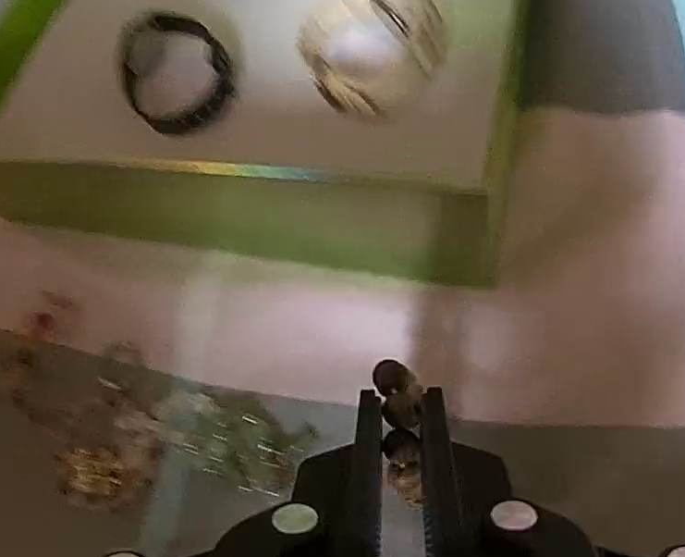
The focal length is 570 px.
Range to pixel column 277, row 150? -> ~25 cm.
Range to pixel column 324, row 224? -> ~18 cm.
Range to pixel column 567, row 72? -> ~23 cm.
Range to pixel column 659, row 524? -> ~16 cm.
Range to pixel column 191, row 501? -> ~21 cm.
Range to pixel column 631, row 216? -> ~20 cm.
